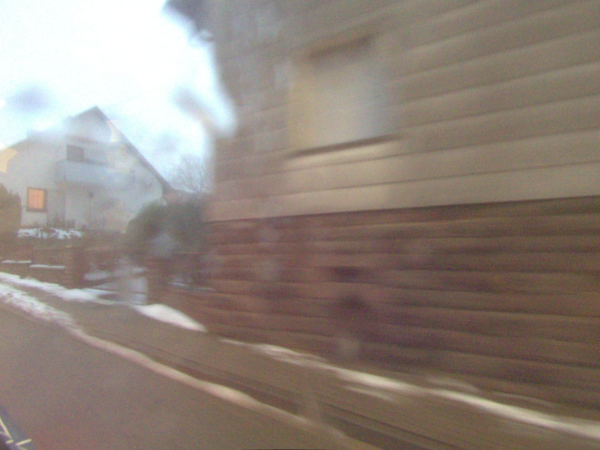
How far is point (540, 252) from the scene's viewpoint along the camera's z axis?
10.8 feet

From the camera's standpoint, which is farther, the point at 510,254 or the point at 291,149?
the point at 291,149

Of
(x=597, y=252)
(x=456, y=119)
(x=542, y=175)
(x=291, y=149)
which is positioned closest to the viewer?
(x=597, y=252)

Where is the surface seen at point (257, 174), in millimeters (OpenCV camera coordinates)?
(-555, -636, 4821)

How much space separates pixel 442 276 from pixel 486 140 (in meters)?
1.31

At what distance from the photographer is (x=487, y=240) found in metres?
3.47

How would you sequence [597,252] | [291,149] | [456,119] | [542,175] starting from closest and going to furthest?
[597,252]
[542,175]
[456,119]
[291,149]

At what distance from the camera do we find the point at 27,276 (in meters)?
11.1

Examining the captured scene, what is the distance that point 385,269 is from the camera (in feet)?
13.0

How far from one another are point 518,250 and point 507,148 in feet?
2.95

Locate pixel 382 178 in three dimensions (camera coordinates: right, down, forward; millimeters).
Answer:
(875, -482, 3988)

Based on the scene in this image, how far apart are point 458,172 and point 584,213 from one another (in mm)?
1043

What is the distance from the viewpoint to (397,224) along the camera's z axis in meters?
3.93

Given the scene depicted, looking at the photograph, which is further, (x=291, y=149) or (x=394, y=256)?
(x=291, y=149)

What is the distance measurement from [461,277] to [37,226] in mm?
23303

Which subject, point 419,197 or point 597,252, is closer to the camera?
point 597,252

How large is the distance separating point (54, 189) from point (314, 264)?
22196 mm

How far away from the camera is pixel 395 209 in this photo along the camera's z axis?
13.0ft

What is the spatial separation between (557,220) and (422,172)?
3.95ft

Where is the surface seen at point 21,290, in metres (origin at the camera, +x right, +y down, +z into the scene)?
(-7.00, 1.60, 9.24)

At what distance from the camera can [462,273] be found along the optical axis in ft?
11.7

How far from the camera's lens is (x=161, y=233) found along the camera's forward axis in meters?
11.9

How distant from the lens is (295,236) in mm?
4528
